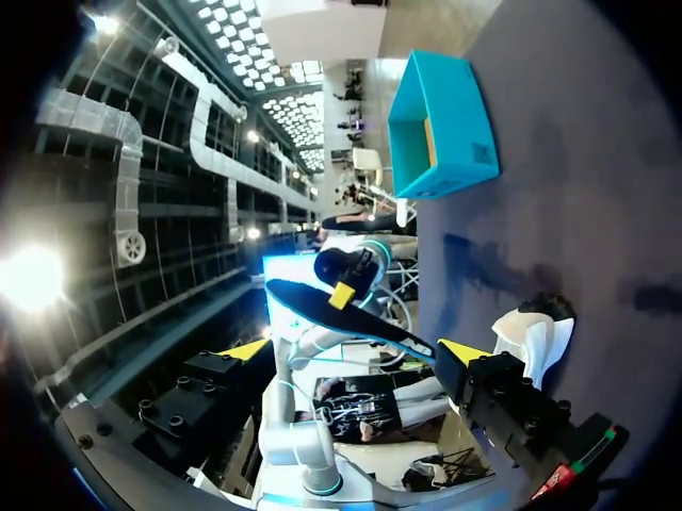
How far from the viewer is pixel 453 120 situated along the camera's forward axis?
32.9 centimetres

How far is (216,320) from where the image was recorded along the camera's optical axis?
4487 millimetres

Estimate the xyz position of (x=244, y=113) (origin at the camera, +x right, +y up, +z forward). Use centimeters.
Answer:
(-336.3, 448.0, 506.1)

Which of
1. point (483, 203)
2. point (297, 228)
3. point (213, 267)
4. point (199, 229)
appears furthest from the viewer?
point (297, 228)

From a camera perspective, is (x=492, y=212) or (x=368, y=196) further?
(x=368, y=196)

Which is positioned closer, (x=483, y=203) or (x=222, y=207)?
(x=483, y=203)

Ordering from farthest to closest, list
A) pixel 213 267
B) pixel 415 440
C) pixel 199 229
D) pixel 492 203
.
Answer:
pixel 213 267 > pixel 199 229 > pixel 415 440 > pixel 492 203

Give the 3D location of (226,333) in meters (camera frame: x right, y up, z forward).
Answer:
(-3.260, -1.814, 4.766)

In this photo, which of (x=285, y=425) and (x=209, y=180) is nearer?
(x=285, y=425)

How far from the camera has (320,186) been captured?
23.141 feet

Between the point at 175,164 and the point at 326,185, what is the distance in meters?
4.488

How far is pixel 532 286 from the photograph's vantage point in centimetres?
29.0

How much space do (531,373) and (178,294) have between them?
17.303 ft

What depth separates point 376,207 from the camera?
183.88 inches

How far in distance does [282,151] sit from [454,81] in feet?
25.499

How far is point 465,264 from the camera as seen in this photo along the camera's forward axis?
0.544 m

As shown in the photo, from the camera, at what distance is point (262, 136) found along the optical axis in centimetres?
615.0

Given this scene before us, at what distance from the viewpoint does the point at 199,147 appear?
3542 millimetres

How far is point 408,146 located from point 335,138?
6.677 meters

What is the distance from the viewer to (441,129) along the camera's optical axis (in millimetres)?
330

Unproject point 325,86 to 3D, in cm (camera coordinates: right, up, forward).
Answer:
(-96.0, 550.9, 543.8)

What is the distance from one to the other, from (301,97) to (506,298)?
773.8 cm

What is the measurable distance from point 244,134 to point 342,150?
10.537 ft
